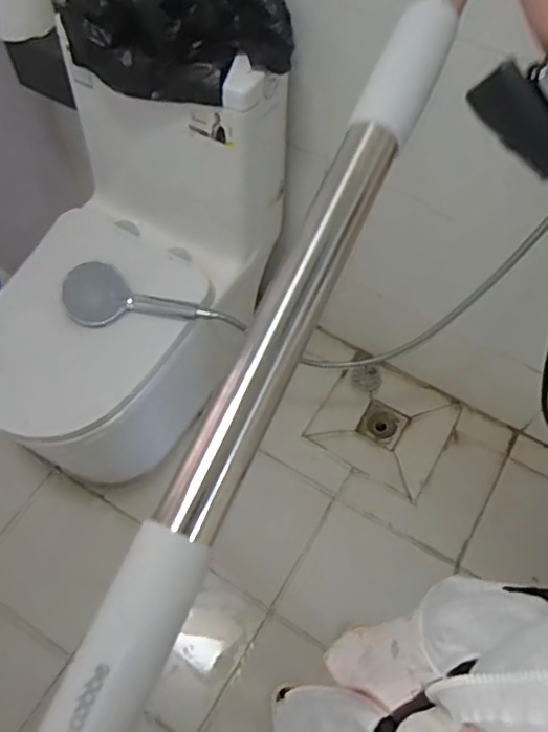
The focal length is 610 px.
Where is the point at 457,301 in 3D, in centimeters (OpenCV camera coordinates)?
(37.6, -13.2, 128.3)

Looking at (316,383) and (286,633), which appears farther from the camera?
(316,383)

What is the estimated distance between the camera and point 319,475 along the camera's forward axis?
1.426 m

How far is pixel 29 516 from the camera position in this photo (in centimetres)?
138.2

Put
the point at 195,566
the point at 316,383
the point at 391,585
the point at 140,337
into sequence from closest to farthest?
the point at 195,566
the point at 140,337
the point at 391,585
the point at 316,383

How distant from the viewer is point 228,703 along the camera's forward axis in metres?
1.198

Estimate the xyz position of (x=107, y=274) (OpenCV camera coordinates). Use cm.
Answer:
(-30.8, -16.9, 112.6)

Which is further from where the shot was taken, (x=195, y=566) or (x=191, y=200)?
(x=191, y=200)

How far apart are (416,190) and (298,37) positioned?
13.67 inches

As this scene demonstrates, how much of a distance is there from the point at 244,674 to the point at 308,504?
378 millimetres

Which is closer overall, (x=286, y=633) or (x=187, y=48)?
(x=187, y=48)

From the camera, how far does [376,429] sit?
1495 millimetres

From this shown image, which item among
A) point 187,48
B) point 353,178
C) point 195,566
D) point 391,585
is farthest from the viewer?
point 391,585

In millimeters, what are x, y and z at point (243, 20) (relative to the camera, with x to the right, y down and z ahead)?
(-46, -519, 940)

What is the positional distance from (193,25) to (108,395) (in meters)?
0.635

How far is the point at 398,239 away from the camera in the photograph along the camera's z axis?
4.056 ft

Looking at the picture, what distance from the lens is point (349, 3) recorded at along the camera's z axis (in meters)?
0.901

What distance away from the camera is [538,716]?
20.6cm

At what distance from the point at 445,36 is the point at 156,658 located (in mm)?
300

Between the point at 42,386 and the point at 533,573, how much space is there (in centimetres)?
105.8

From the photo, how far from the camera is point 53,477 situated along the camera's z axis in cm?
141.7

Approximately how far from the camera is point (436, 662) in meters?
0.441

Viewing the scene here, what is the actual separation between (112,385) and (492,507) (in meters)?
0.868
